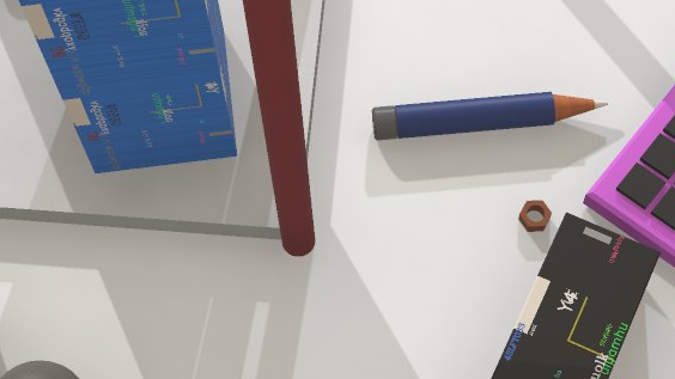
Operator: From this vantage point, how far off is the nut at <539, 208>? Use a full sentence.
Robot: From where the picture was taken, the nut at <539, 208> is about 64.4 centimeters away.
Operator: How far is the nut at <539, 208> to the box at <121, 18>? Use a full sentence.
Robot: A string stretched from the nut at <539, 208> to the box at <121, 18> would measure 22.2 centimeters.
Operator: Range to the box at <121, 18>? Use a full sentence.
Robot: From the viewpoint of this photo, the box at <121, 18> is 52.5 centimeters away.
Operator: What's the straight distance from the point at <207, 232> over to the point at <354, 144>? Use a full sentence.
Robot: The Euclidean distance from the point at <207, 232> to the point at <354, 144> measures 8.1 centimeters.
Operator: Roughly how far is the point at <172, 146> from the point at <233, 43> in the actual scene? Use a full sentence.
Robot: The actual distance between the point at <172, 146> and the point at <233, 43> is close to 7.0 centimeters.
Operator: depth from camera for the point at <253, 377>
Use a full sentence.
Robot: Seen from the camera, the point at <253, 377> lies at a depth of 61.9 centimeters.
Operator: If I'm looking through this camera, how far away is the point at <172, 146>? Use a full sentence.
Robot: From the viewpoint of this photo, the point at <172, 146> is 62.8 centimeters away.
